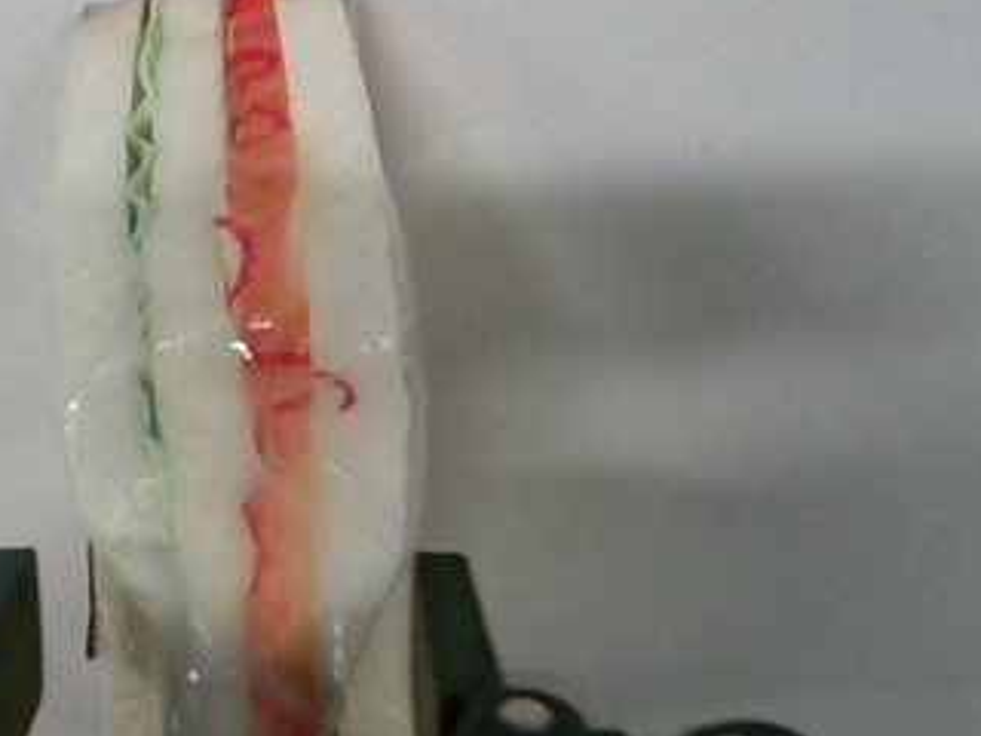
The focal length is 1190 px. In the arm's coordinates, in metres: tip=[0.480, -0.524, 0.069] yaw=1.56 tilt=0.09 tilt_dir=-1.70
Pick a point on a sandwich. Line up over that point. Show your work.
Sandwich: at (234, 363)
Going straight down, the gripper lands at: (229, 605)
Error right in the picture ≈ 0.001 m
Error up in the picture ≈ 0.033 m
Picture right, in the arm's axes = (cos(yaw), sin(yaw)) = (cos(1.56), sin(1.56)) = (0.011, 1.000)
Picture up, in the arm's axes = (-sin(yaw), cos(yaw)) = (-1.000, 0.011)
Move = error right × picture right + error up × picture up = 0.001 × (0.011, 1.000) + 0.033 × (-1.000, 0.011) = (-0.033, 0.001) m
New position = tip + move = (0.480, -0.524) + (-0.033, 0.001) = (0.447, -0.523) m
Length of the move = √((-0.033)² + 0.001²) = 0.033 m
Lined up to begin with (within 0.02 m)? 0.033 ≥ 0.02, so no
